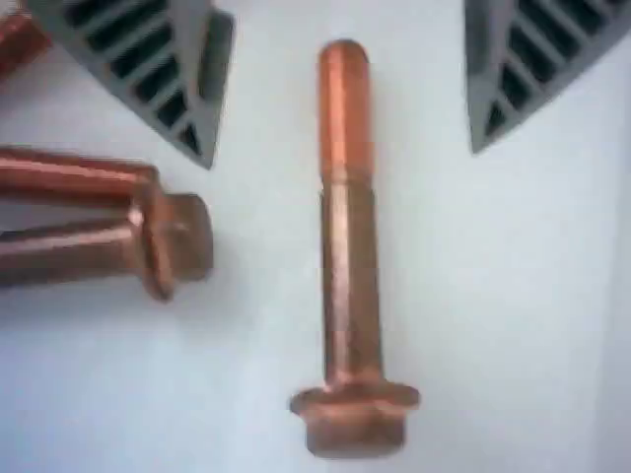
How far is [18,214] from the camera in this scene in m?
0.166

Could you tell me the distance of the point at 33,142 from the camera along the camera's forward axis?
0.162m

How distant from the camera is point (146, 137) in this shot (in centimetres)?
16.1

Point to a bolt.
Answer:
[350,247]

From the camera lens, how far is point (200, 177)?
0.546ft
